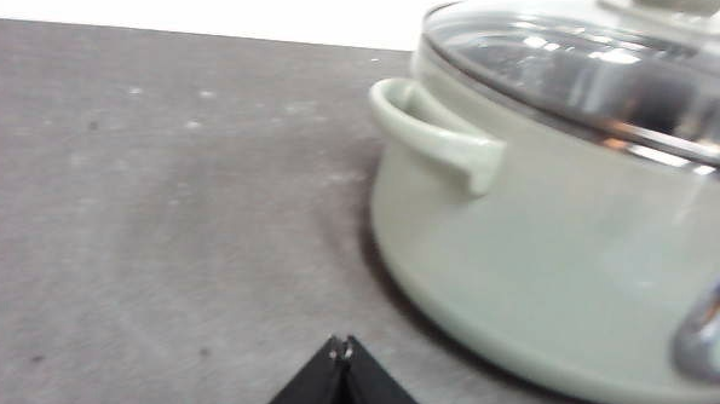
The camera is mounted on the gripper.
- How far forward, along the gripper's axis, is the pot @ (x=552, y=255) from the tips of the jaws? Use a full sentence.
- For the fingertips to be even with the pot @ (x=552, y=255), the arm must advance 95 millimetres.
- How should I move, left or right, to get my gripper in line with the pot @ (x=552, y=255)? Use a full sentence.
- To line up with the pot @ (x=552, y=255), the gripper must shift right.
